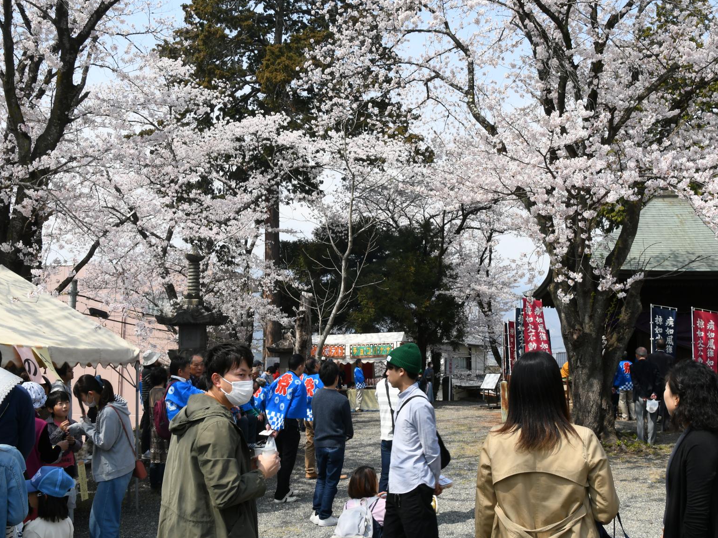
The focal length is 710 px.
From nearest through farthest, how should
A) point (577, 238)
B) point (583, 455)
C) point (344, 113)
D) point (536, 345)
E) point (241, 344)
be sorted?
point (583, 455) → point (241, 344) → point (577, 238) → point (536, 345) → point (344, 113)

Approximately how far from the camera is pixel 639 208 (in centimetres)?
1092

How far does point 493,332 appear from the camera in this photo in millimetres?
30807

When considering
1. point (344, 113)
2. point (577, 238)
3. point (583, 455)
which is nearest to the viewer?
point (583, 455)

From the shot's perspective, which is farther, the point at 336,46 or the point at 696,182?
the point at 336,46

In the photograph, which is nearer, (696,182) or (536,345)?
(696,182)

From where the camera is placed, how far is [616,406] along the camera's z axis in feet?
45.1

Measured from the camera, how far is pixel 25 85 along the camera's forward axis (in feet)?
34.9

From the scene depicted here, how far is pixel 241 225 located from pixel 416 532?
16763 millimetres

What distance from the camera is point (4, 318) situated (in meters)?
7.62

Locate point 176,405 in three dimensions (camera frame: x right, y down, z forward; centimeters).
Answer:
(-187, 140, 739)

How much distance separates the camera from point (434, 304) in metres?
25.8

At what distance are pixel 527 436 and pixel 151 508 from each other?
649 cm

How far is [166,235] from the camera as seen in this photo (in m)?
17.2

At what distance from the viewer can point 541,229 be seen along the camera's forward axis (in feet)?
36.7

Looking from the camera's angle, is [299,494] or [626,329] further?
[626,329]

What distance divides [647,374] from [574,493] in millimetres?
9620

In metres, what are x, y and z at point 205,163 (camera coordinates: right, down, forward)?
(-4.28, -2.95, 20.10)

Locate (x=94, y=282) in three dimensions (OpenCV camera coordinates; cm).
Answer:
(-690, 36, 1893)

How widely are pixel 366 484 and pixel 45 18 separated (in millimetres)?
8484

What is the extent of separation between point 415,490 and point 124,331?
1919 cm

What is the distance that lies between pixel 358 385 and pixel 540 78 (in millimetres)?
14241

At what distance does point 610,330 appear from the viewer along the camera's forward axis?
13.0m
